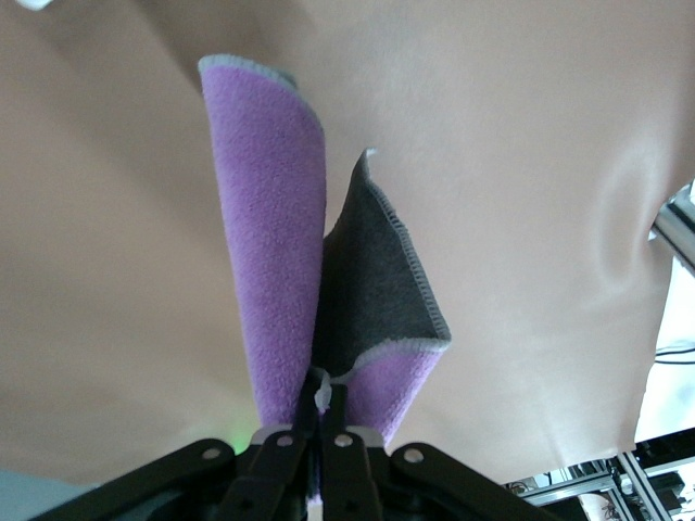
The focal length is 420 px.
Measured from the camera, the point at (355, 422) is 15.3 cm away.
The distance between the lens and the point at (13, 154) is 34.9 cm.
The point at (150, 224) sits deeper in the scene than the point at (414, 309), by 26.0 cm.
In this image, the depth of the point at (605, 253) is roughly 57.3 cm.
